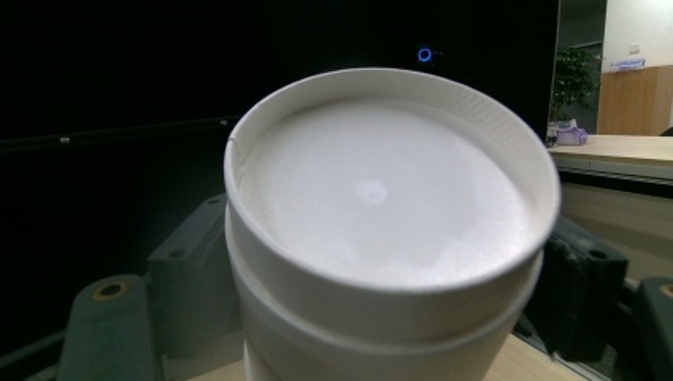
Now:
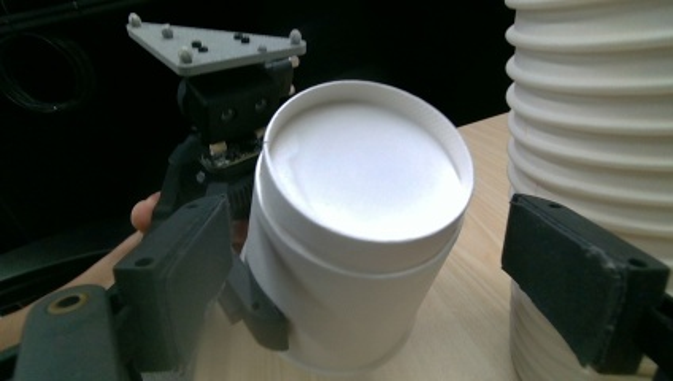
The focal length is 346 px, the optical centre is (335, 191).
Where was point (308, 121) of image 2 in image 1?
moved
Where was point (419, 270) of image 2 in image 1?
moved
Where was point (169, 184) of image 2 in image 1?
moved
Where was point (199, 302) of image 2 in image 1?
on the gripper
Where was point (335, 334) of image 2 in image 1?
out of view
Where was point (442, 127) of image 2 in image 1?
moved
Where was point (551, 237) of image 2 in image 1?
on the gripper
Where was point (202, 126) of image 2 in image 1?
moved
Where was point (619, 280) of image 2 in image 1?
on the gripper
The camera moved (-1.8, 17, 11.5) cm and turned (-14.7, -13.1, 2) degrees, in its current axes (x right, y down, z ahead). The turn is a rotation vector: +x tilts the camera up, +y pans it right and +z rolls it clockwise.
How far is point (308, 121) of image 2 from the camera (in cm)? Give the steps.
Match in image 1: it moved, so can't triangulate
Estimated depth ~ 8.7 cm
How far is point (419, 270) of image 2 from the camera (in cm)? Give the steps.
Match in image 1: it moved, so can't triangulate
Estimated depth ~ 8.1 cm
